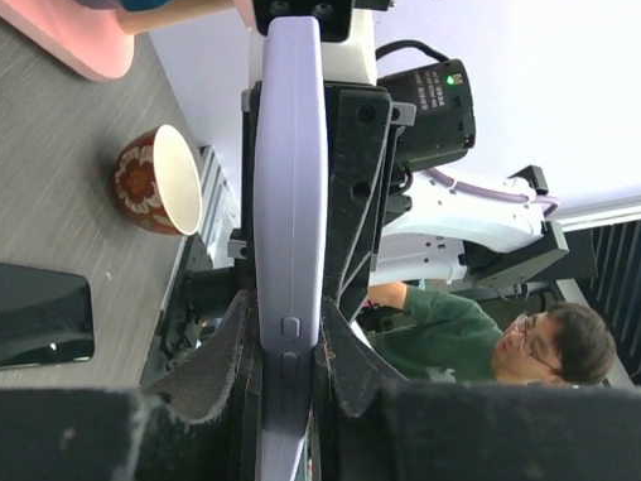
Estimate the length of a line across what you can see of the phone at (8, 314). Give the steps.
Physical size ≈ 6.9 cm
Edge pixels: (8, 264), (8, 368)
Size in the image = 368 - 264 = 104 px
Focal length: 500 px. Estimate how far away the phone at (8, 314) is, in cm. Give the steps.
Depth = focal length * physical size / size in the image = 500 * 6.9 / 104 = 33.2 cm
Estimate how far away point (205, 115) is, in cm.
80.6
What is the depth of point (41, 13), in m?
0.389
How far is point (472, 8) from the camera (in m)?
0.687
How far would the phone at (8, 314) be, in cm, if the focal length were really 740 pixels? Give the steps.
Depth = focal length * physical size / size in the image = 740 * 6.9 / 104 = 49.1 cm
